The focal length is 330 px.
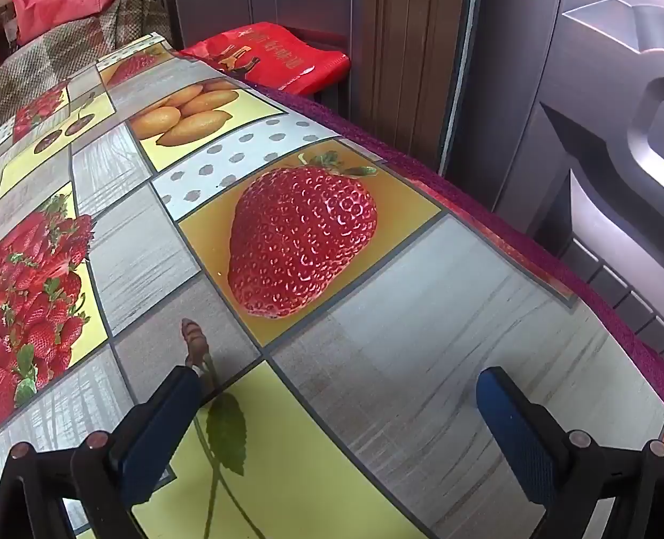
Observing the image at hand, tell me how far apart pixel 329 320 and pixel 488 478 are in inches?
3.23

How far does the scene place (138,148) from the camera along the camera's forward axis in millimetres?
196

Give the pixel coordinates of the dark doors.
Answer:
(609,125)

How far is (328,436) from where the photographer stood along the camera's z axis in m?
0.098

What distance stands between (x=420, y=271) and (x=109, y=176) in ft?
0.672

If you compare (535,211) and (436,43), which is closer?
(436,43)

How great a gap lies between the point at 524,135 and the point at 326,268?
13.98 inches

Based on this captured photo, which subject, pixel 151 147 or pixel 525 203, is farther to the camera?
pixel 525 203

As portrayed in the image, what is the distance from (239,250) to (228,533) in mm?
113

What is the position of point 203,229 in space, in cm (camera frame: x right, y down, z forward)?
(-6.0, -1.9, 14.7)

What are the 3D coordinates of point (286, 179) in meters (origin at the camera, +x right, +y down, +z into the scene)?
(-0.023, -0.045, 0.160)

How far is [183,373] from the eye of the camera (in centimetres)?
9.5

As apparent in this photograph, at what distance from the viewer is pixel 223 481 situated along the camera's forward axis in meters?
0.089

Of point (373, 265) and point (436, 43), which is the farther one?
point (436, 43)

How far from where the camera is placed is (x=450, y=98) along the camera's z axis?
0.879 feet

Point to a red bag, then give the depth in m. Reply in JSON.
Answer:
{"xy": [266, 56], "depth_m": 0.513}

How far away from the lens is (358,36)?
1.406 ft

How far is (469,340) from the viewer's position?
11.2 cm

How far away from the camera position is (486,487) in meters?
0.084
